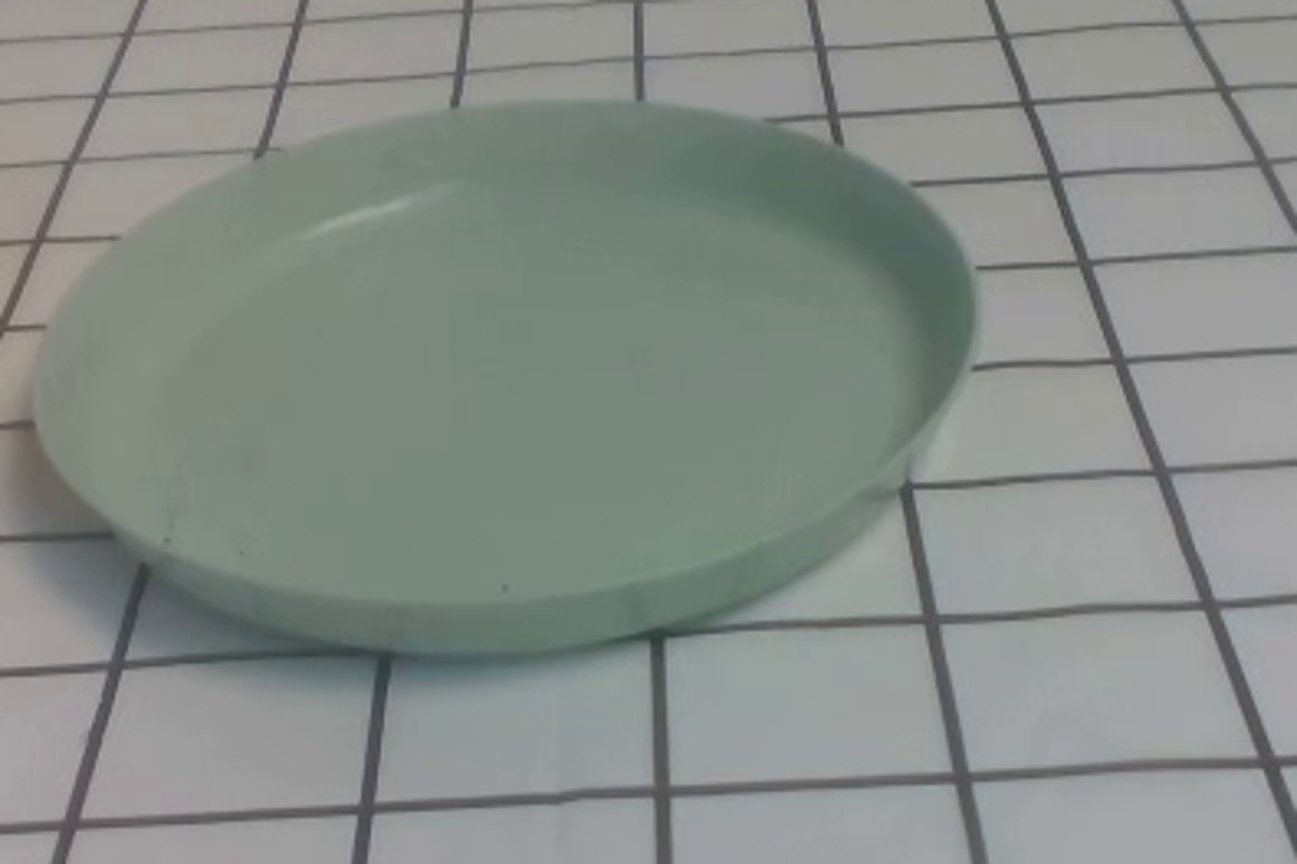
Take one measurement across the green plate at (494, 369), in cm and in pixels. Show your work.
Actual span: about 18.2 cm
Edges: (34, 379), (963, 379)
Span in pixels = 963 - 34 = 929 px
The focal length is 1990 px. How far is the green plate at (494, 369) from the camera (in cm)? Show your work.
Distance = focal length * actual span / span in pixels = 1990 * 18.2 / 929 = 39.0 cm
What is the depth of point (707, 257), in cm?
44.5
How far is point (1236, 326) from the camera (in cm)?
42.1
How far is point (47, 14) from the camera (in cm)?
58.8
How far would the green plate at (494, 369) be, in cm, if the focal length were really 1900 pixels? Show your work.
Distance = focal length * actual span / span in pixels = 1900 * 18.2 / 929 = 37.2 cm
